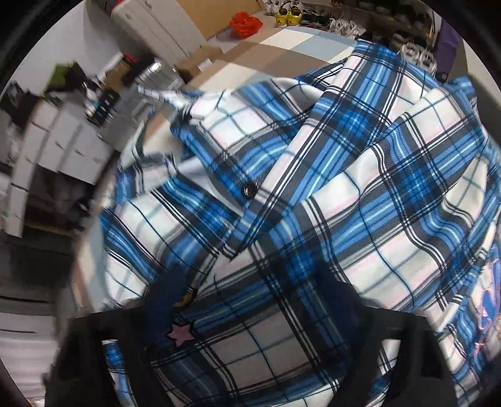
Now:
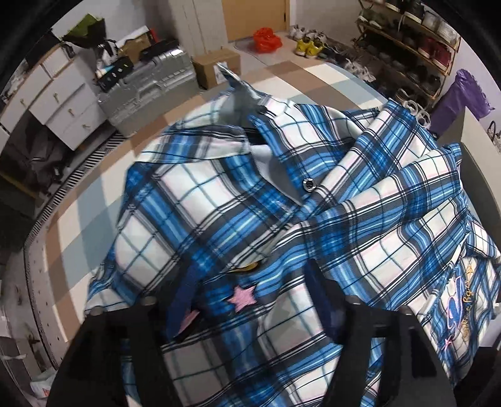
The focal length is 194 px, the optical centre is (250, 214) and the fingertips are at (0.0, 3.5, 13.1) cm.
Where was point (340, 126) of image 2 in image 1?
[297, 95]
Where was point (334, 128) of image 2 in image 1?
[291, 101]
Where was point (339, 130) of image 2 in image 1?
[298, 100]
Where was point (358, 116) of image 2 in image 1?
[324, 74]
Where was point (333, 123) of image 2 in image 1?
[287, 95]
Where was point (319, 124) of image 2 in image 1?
[268, 103]
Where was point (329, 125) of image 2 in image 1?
[283, 99]
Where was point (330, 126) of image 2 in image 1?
[284, 101]
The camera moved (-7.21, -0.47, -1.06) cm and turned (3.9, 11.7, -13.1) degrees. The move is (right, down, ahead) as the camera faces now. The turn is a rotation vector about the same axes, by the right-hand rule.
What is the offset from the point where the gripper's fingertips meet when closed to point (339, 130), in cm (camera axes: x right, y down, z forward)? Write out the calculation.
Match in image 1: (298, 100)
Lens distortion: too large to triangulate
Depth ≈ 20.3 cm
Right of the camera ≈ 11.0 cm
Down from the camera ≈ -10.3 cm
Offset = (right, down, depth) - fingertips = (11.0, -10.3, 20.3) - (0.0, 3.5, 13.1) = (11.0, -13.8, 7.2) cm
Between the fingers? no
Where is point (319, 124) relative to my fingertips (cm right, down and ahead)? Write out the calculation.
Match in image 1: (268, 103)
Lens distortion: large, but it has little effect on this depth
Without the rotation = (268, 103) rotated by (-3.9, -11.7, 13.1) degrees = (251, 123)
Shift in x = 251 - 319 = -68 px
Pixels from centre = 251 - 250 = 1 px
Depth = (focal length × move right - pixels from centre × move ahead) / shift = (194 × (-7.21) - 1 × (-1.06)) / (-68) = (-1398.74 - (-1.06)) / (-68) = -1397.68 / (-68) = 20.6 cm
Right of the camera ≈ 8.4 cm
Down from the camera ≈ -10.8 cm
Offset = (right, down, depth) - fingertips = (8.4, -10.8, 20.6) - (0.0, 3.5, 13.1) = (8.4, -14.3, 7.5) cm
Between the fingers? no
